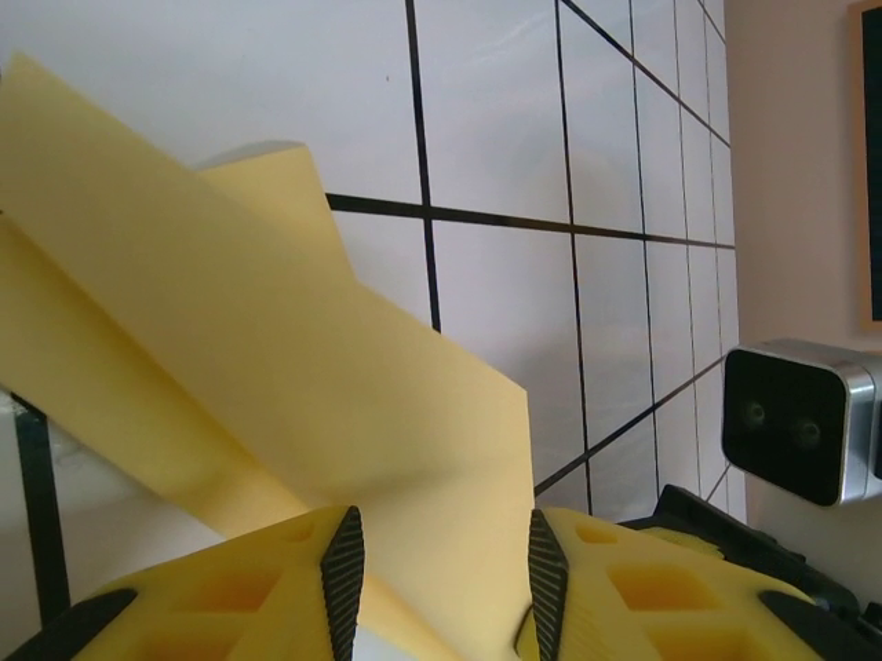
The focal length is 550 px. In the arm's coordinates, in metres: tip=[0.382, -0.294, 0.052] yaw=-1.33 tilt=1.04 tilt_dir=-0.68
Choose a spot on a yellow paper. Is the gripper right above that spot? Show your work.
Yellow paper: at (170, 251)
Going straight down, the gripper lands at: (346, 512)
Offset right in the picture: about -0.033 m
Offset up in the picture: about 0.048 m
Picture right, in the arm's axes = (cos(yaw), sin(yaw)) = (cos(-1.33), sin(-1.33)) = (0.238, -0.971)
Picture up, in the arm's axes = (-sin(yaw), cos(yaw)) = (0.971, 0.238)
Move = offset right * picture right + offset up * picture up = -0.033 * (0.238, -0.971) + 0.048 * (0.971, 0.238) = (0.039, 0.043) m
Target = tip + move = (0.382, -0.294) + (0.039, 0.043) = (0.421, -0.251) m
Length of the move = sqrt(0.039^2 + 0.043^2) = 0.058 m
Lined up (within 0.02 m)? 0.058 >= 0.02, so no
